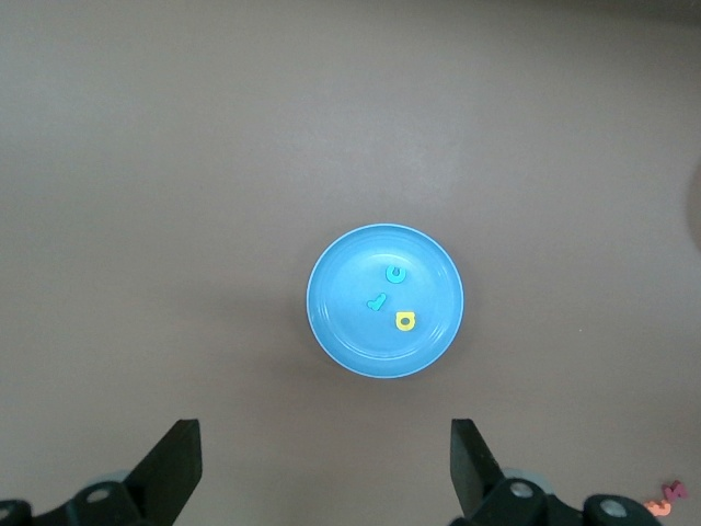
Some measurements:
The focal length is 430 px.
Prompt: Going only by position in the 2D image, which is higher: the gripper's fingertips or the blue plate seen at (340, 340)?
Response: the blue plate seen at (340, 340)

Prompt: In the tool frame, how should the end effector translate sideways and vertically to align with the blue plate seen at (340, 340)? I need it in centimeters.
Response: left by 0.8 centimeters, down by 6.6 centimeters

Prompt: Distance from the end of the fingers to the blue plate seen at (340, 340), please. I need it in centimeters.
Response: 39.1 centimeters

